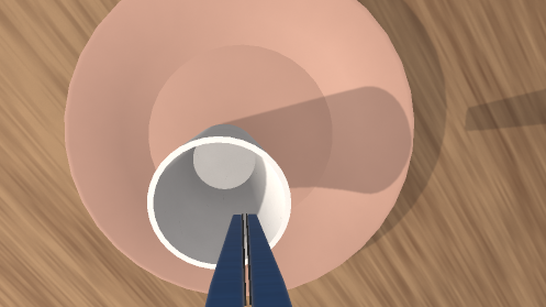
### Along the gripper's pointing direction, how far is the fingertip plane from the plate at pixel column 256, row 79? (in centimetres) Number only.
11.1

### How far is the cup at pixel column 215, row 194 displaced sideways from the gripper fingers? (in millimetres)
left by 19

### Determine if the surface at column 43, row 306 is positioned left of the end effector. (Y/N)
Y

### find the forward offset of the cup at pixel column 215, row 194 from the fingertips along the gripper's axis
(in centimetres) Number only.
10.0

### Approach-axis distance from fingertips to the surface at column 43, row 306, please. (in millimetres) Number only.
118

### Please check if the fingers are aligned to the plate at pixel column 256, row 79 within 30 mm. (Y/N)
N

